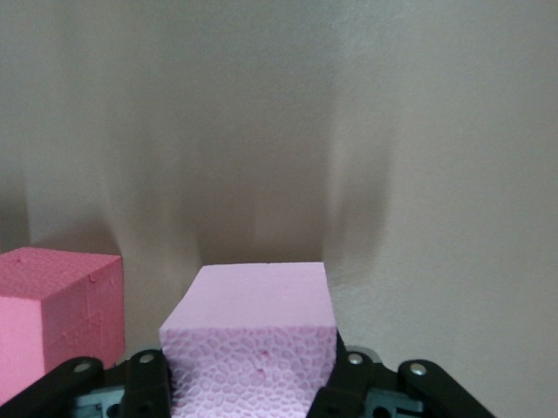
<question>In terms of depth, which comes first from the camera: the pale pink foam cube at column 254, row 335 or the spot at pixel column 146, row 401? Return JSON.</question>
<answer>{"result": "spot at pixel column 146, row 401"}</answer>
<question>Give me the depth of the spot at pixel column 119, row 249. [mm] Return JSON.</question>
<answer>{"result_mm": 187}</answer>
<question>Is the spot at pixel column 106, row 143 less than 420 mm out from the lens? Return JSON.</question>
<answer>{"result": true}</answer>
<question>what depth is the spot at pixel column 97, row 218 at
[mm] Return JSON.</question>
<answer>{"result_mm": 185}</answer>
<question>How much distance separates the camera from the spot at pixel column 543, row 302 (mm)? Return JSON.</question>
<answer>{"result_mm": 174}</answer>
